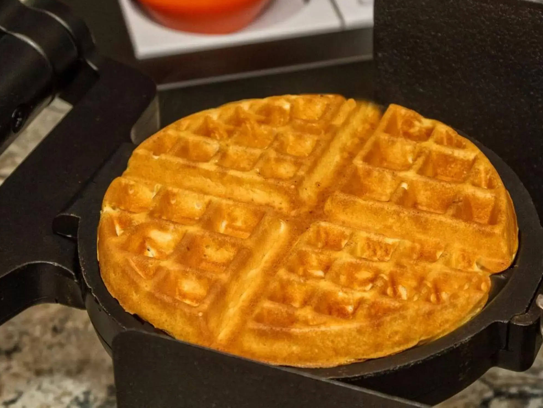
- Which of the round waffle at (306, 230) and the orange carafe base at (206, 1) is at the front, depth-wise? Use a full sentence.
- Between the round waffle at (306, 230) and the orange carafe base at (206, 1), the one that comes first in depth is the round waffle.
